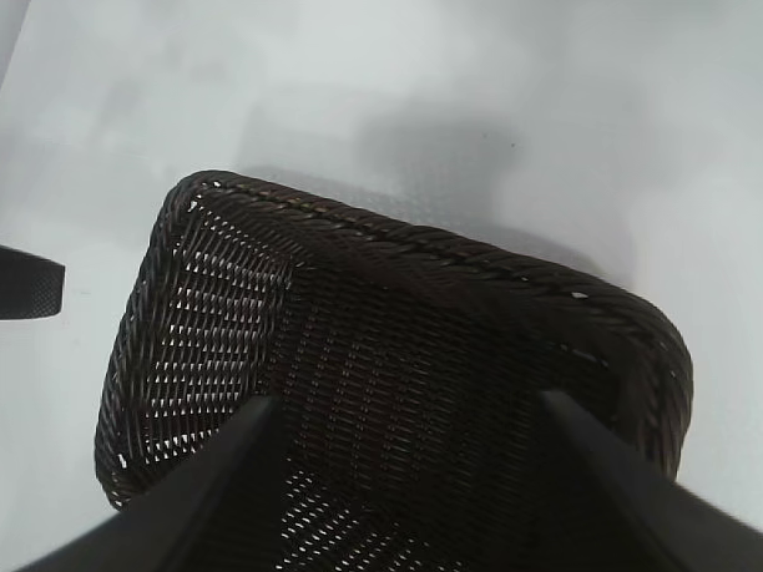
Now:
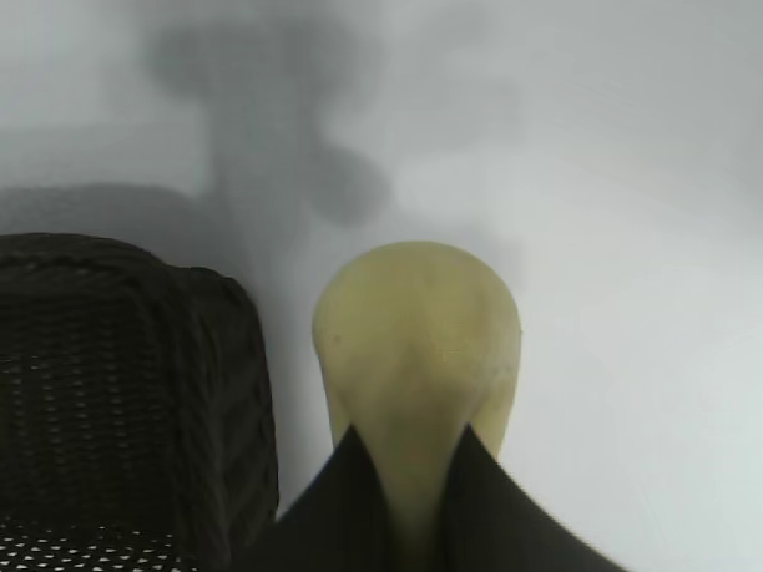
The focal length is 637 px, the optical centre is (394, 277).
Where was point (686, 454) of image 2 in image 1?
out of view
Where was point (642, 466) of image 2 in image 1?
out of view
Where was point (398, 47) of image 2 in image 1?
out of view
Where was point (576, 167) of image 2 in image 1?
out of view
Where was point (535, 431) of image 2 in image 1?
out of view
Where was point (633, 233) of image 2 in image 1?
out of view
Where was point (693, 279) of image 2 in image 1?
out of view
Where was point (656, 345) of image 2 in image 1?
out of view
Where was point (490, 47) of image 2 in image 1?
out of view
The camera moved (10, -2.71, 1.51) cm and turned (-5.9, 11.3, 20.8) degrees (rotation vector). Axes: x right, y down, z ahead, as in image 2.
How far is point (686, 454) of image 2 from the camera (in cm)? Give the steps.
In image 1: out of view, so can't triangulate
Depth by eye ~ 25.4 cm
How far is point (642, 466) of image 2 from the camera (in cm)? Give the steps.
In image 1: out of view, so can't triangulate
Depth by eye ~ 25.9 cm
